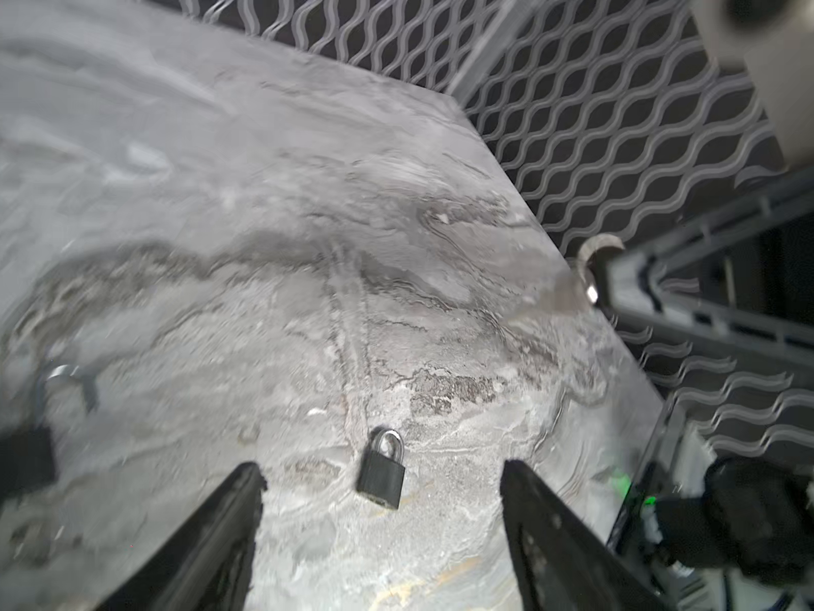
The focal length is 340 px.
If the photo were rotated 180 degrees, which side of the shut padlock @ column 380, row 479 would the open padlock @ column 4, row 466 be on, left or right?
right
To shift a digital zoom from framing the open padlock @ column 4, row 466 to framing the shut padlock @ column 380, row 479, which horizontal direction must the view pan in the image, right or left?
right
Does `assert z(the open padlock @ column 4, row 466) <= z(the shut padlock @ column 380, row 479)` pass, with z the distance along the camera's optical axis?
yes
